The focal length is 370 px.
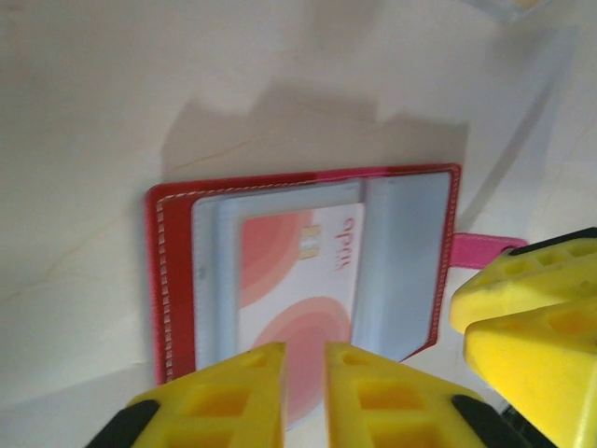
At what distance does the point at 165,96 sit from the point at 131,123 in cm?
1.1

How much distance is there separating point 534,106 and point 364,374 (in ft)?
0.839

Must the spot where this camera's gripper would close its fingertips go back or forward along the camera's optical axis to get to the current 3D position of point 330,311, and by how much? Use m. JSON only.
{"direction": "forward", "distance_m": 0.047}

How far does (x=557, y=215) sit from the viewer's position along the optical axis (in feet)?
1.138

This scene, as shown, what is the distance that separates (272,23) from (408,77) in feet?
0.232

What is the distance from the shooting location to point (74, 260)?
88 millimetres

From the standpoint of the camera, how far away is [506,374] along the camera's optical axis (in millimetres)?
108

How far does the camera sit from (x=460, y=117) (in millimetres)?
188

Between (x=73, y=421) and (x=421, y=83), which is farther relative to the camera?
(x=421, y=83)

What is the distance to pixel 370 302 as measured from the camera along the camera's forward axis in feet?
0.531

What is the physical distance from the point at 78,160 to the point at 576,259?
0.526ft

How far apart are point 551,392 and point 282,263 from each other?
83 mm

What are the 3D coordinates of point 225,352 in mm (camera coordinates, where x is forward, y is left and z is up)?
(114, 23, -40)

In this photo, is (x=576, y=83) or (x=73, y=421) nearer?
(x=73, y=421)

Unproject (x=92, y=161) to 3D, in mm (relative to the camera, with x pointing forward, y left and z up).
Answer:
(86, 49, 14)

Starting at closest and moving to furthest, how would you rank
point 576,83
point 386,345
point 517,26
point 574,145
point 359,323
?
point 359,323
point 386,345
point 517,26
point 576,83
point 574,145

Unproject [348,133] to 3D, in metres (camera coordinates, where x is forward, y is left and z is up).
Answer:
(0.138, -0.019, 0.034)

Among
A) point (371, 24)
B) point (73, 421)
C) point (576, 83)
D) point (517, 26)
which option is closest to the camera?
point (73, 421)

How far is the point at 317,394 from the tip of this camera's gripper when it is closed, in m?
0.065

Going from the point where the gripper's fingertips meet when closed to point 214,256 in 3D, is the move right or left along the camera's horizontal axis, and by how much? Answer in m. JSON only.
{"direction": "left", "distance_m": 0.026}

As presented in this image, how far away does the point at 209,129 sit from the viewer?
0.336 ft

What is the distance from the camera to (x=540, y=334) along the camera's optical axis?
0.334 feet

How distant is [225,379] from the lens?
0.072 m

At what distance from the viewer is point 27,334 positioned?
0.086 meters

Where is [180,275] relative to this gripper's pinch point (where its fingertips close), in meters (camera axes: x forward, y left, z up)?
(0.007, 0.034, 0.020)

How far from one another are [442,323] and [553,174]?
7.07 inches

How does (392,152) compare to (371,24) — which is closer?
(371,24)
